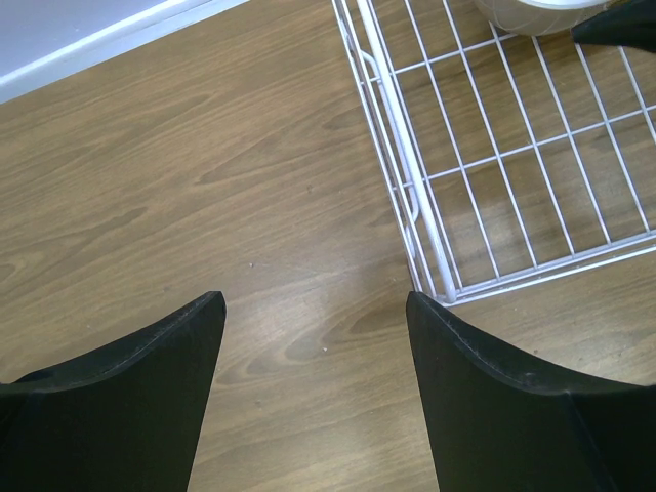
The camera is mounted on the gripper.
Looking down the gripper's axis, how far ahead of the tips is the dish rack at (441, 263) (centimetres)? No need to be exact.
4
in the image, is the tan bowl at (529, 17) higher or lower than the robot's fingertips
Higher
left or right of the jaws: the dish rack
right
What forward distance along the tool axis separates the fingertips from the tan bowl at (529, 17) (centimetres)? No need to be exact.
19
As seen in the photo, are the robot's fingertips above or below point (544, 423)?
Above
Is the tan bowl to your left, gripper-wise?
No
